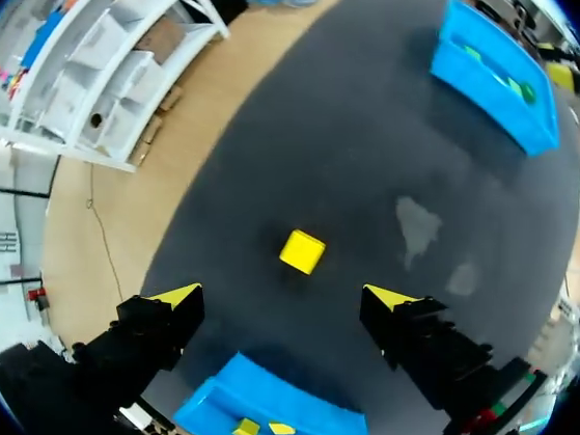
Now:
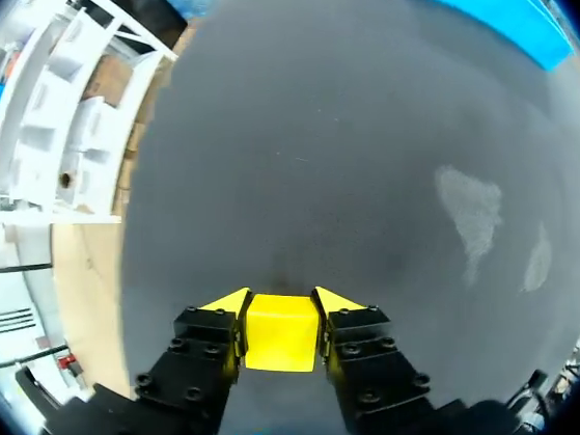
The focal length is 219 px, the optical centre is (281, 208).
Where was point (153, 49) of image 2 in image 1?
[210, 21]
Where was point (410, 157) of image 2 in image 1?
[386, 187]
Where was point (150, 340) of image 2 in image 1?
[187, 261]
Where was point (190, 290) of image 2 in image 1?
[239, 227]
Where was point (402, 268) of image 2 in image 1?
[365, 243]
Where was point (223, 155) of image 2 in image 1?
[286, 155]
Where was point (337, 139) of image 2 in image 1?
[350, 167]
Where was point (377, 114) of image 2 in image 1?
[375, 159]
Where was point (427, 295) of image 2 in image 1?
[377, 265]
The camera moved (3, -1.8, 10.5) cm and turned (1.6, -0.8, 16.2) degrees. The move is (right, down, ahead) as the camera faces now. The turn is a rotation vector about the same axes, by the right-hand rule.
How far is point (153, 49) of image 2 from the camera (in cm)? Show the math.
In image 1: (210, 21)
Lens distortion: too large to triangulate
Depth ≈ 93.6 cm
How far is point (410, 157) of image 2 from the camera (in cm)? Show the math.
In image 1: (386, 187)
Lens distortion: too large to triangulate
Depth ≈ 10.8 cm
